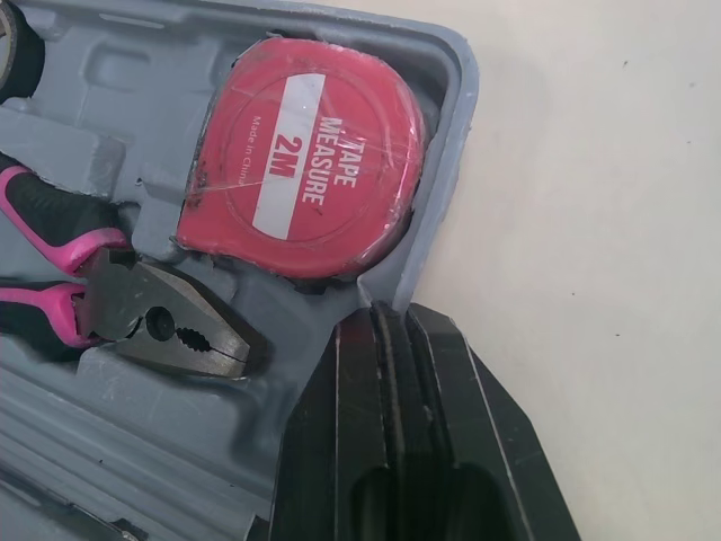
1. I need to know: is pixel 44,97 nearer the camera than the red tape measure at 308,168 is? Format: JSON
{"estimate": false}
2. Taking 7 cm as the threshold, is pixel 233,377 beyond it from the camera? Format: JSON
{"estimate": true}
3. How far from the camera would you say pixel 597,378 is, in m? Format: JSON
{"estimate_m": 0.104}
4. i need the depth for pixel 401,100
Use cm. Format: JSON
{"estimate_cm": 8.7}
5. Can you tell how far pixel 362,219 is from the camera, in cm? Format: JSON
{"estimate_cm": 9.0}
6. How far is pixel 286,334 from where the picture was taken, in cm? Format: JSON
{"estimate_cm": 10.6}
